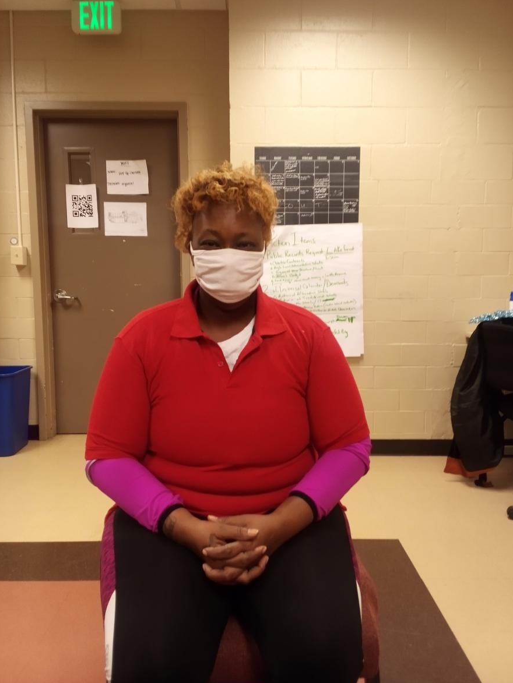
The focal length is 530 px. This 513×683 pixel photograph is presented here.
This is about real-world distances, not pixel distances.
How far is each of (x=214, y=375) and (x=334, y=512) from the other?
406 millimetres

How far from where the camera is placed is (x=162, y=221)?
356 cm

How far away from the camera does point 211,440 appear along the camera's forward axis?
113cm

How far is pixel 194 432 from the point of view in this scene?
1.13m

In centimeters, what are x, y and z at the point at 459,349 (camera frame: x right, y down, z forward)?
(121, 5, 315)

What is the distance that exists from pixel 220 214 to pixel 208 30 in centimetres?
267

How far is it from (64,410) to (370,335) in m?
2.15

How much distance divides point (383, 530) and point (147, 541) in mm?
1493

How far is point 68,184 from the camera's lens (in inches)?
138

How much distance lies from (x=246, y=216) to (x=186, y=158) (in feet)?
7.77

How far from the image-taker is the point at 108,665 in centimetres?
93

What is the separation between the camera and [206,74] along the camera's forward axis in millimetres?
3337

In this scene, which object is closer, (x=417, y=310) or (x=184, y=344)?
(x=184, y=344)

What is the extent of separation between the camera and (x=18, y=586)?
6.03 feet

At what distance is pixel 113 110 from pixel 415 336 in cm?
236

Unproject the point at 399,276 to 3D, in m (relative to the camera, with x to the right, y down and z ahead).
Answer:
(0.84, -0.38, 3.10)

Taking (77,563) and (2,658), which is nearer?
(2,658)

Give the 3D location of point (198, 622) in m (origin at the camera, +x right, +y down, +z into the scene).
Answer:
(-0.11, 0.51, 0.97)

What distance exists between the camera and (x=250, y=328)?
125 cm

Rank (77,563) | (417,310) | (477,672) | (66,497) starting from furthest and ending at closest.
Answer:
1. (417,310)
2. (66,497)
3. (77,563)
4. (477,672)

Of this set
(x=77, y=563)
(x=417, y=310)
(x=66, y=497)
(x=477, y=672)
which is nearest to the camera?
(x=477, y=672)

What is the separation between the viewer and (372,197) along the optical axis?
304 cm

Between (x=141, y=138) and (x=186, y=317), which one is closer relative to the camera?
(x=186, y=317)
